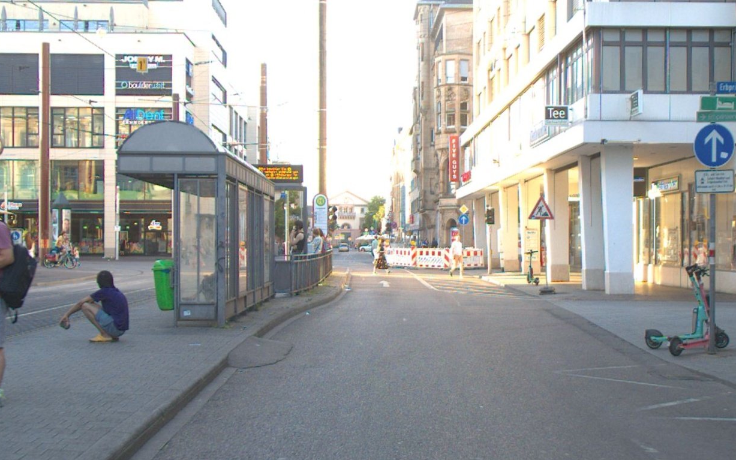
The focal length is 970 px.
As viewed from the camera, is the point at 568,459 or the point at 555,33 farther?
the point at 555,33

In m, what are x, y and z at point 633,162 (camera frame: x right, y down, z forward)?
(9.61, -2.34, 34.83)

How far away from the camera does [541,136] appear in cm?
3393

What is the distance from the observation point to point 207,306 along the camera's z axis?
15.0 meters

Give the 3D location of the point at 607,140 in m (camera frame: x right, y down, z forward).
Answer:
(6.78, -2.44, 27.29)

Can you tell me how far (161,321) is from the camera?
15.8 m

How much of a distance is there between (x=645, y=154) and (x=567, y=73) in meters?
3.62

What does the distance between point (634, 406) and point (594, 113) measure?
1956cm

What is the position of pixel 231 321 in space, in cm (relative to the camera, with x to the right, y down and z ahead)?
(-213, 136, 1518)

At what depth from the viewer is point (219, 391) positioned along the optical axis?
983cm

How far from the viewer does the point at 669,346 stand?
48.1ft

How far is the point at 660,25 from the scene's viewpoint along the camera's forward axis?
91.1 feet

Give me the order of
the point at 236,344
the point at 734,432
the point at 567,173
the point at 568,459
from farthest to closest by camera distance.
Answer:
the point at 567,173, the point at 236,344, the point at 734,432, the point at 568,459

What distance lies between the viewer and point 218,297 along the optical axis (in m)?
15.0

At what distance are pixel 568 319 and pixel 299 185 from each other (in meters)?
9.57

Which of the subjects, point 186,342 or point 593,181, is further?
point 593,181

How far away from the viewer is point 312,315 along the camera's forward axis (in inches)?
767

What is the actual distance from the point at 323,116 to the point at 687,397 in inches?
1496

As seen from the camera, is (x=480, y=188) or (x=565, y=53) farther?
(x=480, y=188)

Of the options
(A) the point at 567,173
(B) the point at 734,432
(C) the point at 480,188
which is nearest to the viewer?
(B) the point at 734,432

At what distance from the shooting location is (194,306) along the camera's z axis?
589 inches

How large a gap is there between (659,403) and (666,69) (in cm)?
2020

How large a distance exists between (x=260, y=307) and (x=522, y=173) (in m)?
24.0
